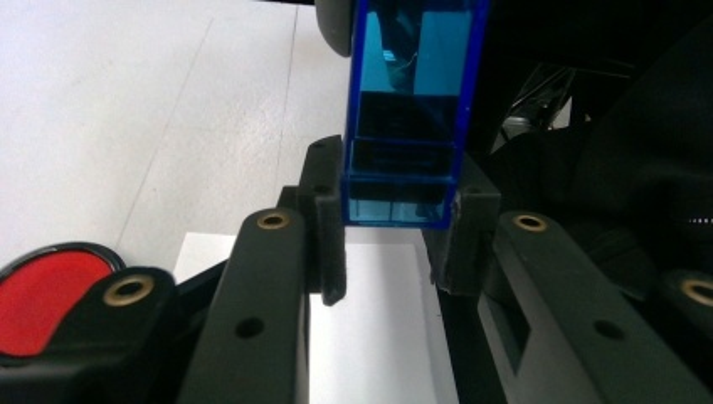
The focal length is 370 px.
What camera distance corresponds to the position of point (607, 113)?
0.310 metres

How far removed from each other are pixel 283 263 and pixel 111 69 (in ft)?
1.175

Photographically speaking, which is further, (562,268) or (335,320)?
(335,320)

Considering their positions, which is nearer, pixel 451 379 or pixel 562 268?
pixel 562 268

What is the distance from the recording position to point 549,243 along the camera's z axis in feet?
0.240

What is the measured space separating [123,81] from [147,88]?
0.076 feet

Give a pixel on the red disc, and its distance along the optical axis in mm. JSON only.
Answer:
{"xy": [42, 303], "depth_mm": 185}

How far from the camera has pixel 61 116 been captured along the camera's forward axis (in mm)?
283

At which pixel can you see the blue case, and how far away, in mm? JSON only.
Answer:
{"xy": [404, 169], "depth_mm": 89}

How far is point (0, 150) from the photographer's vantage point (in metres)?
0.255

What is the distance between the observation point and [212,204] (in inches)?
9.91

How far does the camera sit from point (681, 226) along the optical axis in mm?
230

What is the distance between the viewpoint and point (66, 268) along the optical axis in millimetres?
197

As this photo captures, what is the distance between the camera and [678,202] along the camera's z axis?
234mm

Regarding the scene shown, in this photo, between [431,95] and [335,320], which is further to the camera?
[335,320]

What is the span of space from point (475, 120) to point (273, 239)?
0.421 m

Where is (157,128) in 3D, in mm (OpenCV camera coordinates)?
(-159, -58, 289)

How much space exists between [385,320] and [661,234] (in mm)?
195

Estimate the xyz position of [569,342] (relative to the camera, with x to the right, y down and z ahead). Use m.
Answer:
(0.030, 0.020, 0.051)
